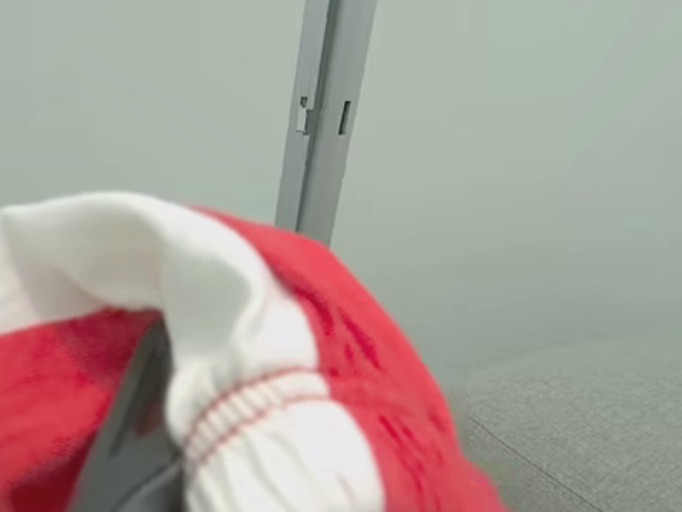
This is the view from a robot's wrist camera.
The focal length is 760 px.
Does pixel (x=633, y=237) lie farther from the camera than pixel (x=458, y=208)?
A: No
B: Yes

B: Yes

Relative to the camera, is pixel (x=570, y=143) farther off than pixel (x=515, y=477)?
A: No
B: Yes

B: Yes

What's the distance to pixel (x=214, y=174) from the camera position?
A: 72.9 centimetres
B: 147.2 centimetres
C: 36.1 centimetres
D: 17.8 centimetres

A: 72.9 centimetres

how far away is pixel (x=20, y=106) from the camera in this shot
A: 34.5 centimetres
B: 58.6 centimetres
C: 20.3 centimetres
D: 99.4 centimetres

B: 58.6 centimetres

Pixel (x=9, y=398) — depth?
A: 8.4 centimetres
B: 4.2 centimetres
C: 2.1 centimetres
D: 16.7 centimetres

A: 8.4 centimetres

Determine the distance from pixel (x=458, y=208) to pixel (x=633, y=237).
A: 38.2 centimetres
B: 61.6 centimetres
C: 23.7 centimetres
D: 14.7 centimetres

A: 38.2 centimetres

